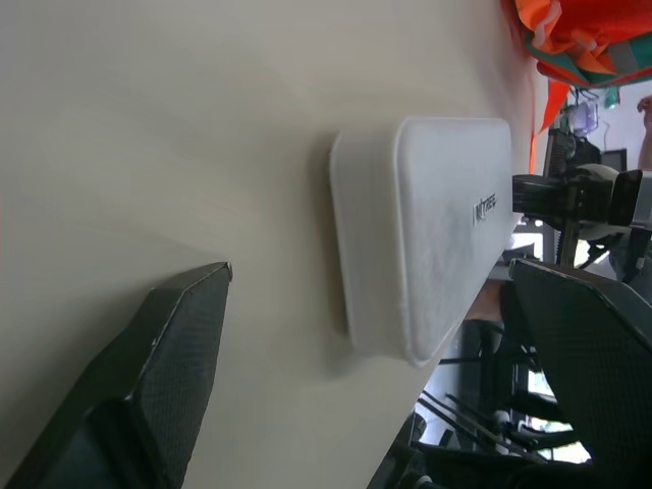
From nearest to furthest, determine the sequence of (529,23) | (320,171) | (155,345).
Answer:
1. (155,345)
2. (320,171)
3. (529,23)

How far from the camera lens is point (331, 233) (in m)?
0.131

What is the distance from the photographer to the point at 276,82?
11.0cm

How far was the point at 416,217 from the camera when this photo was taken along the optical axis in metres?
0.111

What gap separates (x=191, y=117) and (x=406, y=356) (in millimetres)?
90

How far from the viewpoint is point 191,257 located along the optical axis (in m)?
0.092

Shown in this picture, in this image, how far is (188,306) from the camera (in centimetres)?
7.2

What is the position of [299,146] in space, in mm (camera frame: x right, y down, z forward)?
(-8, -30, 119)

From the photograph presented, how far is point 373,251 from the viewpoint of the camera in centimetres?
11.6

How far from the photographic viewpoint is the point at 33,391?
0.229 feet

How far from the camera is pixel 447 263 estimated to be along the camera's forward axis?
0.139 meters

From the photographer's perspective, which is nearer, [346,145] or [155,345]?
[155,345]

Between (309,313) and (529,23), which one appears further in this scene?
(529,23)

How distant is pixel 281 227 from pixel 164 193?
3.8cm

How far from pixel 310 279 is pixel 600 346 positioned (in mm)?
79

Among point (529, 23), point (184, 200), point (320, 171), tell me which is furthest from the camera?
point (529, 23)

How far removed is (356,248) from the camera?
0.390 feet

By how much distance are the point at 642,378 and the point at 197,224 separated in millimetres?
88

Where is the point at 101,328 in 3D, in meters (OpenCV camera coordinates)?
(-0.044, 0.016, 0.078)

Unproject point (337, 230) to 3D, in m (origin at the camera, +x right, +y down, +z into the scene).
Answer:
(0.004, -0.005, 0.122)

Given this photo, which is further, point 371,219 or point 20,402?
point 371,219

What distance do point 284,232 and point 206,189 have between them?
3.0 cm

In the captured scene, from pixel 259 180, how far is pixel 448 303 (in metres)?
0.080
